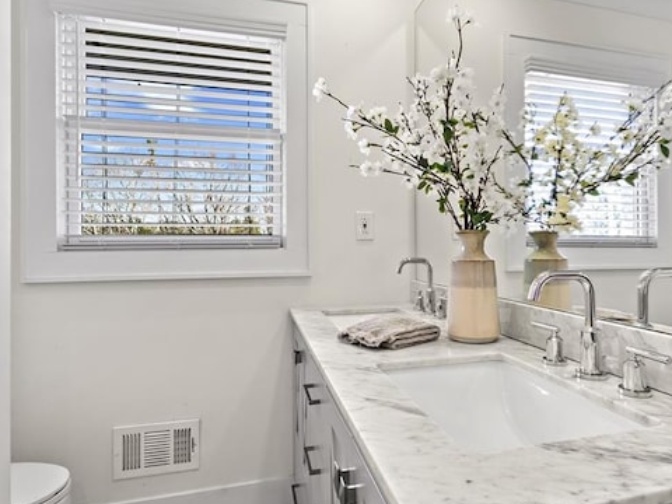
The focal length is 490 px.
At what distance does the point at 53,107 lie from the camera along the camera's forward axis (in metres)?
1.85

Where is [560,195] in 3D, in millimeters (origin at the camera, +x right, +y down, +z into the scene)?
(613, -155, 1288)

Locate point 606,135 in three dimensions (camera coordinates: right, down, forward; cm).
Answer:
(66, -28, 114)

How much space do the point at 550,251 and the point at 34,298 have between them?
1.76m

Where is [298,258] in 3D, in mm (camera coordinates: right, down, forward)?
(-148, 26, 2036)

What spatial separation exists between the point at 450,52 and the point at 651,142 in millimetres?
976

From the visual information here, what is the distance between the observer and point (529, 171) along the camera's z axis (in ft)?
4.59

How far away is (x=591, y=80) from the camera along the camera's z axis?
1.18 metres

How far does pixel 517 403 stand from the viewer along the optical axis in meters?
1.11

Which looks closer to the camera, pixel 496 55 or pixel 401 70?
pixel 496 55

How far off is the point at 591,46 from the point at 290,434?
1736mm

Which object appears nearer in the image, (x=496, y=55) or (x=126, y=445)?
(x=496, y=55)

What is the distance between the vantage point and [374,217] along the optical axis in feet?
6.92

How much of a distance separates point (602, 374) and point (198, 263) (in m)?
1.48

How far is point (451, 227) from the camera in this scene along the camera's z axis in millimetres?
1893

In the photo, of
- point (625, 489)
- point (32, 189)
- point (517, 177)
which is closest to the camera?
point (625, 489)

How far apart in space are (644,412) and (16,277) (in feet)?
6.41

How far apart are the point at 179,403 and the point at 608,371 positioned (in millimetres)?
1546

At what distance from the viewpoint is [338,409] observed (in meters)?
0.99

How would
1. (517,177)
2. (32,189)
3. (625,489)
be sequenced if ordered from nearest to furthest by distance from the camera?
1. (625,489)
2. (517,177)
3. (32,189)

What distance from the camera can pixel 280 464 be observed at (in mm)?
2030

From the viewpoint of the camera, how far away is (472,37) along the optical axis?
5.45 ft
